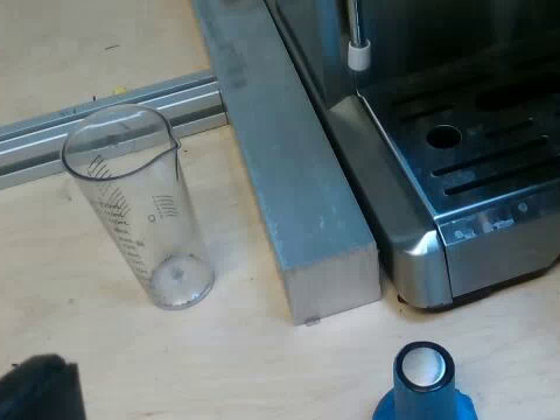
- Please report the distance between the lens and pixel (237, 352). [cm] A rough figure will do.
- I'd say 38 cm.
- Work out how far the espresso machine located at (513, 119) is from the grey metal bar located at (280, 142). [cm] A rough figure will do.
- Roughly 13 cm.
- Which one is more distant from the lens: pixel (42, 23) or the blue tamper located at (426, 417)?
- Farther: pixel (42, 23)
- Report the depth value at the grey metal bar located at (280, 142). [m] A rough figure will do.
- The depth is 0.42 m.
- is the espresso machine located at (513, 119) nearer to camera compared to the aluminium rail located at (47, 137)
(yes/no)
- Yes.
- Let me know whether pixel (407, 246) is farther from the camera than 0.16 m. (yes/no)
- Yes.
